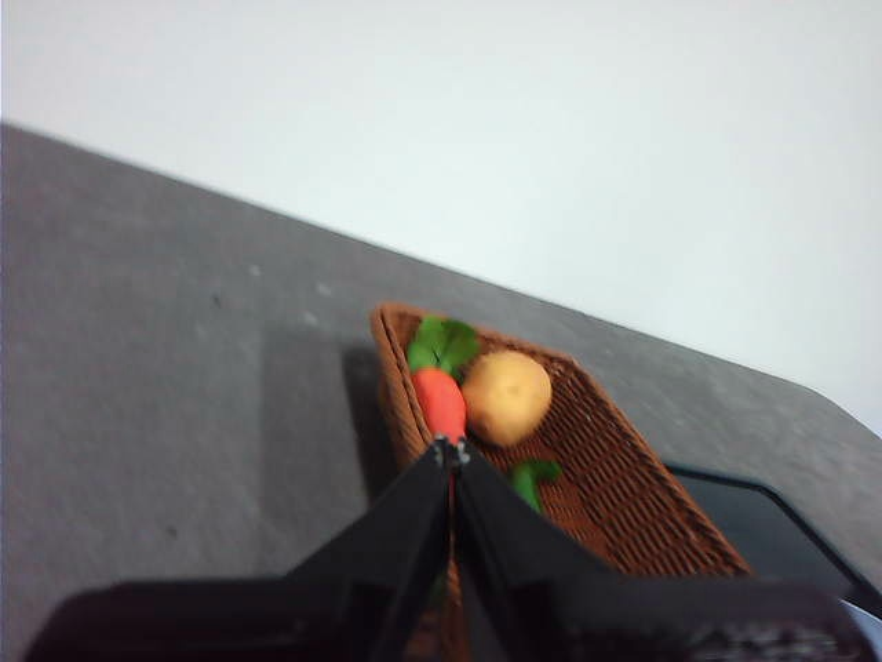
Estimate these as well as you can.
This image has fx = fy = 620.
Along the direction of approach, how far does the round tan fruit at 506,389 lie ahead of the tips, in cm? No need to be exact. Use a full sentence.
Along the tool axis, the round tan fruit at 506,389 sits beyond the tool tip by 26 cm.

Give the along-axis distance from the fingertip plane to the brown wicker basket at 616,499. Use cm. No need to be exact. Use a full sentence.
The remaining forward travel before the fingers are even with the brown wicker basket at 616,499 is 24 cm.

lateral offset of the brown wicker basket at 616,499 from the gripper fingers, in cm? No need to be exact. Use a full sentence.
The arm's lateral step to align the jaws with the brown wicker basket at 616,499 is 11 cm right.

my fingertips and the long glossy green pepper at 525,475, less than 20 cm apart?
No.

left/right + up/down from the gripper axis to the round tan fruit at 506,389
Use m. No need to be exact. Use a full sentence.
In the gripper's own frame, pointing the fingers straight at the round tan fruit at 506,389 calls for a shift of 0.04 m right and 0.11 m down.

